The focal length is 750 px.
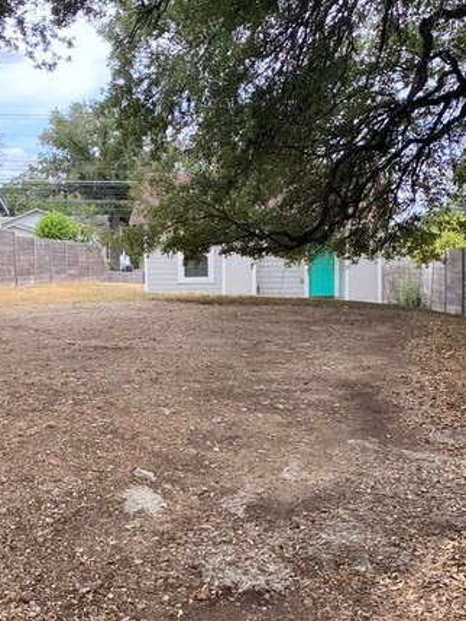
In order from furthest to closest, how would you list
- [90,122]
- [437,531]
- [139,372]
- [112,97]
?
[90,122] → [112,97] → [139,372] → [437,531]

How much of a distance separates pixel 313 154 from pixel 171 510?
7.14 m

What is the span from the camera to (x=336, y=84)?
8.51 m

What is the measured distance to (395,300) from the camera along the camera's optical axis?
73.3ft

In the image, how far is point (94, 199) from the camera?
49.2m

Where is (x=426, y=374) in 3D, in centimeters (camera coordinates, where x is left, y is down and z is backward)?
(-173, 59, -690)

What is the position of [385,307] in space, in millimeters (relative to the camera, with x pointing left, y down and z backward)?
(-2677, -13, -13653)

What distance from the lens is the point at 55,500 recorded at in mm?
3617

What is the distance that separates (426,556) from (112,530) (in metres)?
1.40

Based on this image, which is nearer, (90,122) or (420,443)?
(420,443)

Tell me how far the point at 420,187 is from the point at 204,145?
382cm

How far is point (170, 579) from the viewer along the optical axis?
2.98m

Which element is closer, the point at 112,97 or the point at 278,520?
the point at 278,520

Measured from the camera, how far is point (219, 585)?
295 centimetres

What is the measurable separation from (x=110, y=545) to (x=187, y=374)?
333 cm

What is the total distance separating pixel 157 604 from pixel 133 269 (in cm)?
4035

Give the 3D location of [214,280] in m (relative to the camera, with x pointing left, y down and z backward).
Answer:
(0.56, -0.84, -21.94)

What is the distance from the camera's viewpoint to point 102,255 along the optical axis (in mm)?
33142

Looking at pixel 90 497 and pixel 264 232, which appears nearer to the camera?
pixel 90 497

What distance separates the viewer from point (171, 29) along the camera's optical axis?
29.1 feet

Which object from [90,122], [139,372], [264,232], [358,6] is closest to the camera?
[139,372]

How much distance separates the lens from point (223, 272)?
21.8 meters

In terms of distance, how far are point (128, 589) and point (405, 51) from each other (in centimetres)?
838
